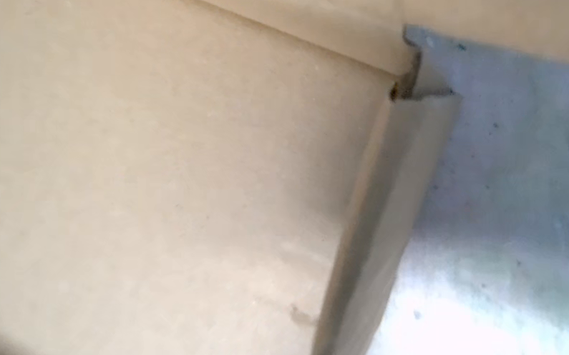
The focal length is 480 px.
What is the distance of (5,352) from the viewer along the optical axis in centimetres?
20.3

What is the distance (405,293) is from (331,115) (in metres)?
0.051

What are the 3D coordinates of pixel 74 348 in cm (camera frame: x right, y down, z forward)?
(-7.0, 5.4, 18.9)

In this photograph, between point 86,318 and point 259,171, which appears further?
point 86,318

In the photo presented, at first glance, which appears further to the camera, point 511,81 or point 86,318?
point 86,318

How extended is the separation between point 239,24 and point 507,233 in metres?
0.090

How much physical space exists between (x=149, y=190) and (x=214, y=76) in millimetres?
42

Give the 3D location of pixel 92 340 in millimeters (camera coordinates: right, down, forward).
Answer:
(-63, 50, 185)

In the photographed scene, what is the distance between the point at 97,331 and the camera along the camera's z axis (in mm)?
183

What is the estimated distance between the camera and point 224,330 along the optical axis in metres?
0.163

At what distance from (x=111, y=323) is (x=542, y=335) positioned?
136 mm

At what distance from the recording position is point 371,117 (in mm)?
128

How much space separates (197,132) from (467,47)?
0.268 feet

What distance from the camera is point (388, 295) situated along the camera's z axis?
13.8 cm

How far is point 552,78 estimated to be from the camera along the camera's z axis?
10.8 centimetres

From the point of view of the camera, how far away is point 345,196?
0.136 meters

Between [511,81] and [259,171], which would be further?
[259,171]

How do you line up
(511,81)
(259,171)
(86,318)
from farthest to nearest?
(86,318)
(259,171)
(511,81)

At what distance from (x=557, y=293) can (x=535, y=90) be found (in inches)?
1.93

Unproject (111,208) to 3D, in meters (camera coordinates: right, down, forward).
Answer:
(-0.054, 0.008, 0.170)

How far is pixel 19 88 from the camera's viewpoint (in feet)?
0.571

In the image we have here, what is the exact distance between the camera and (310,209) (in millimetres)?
142

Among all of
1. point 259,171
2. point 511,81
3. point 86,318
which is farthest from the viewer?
point 86,318
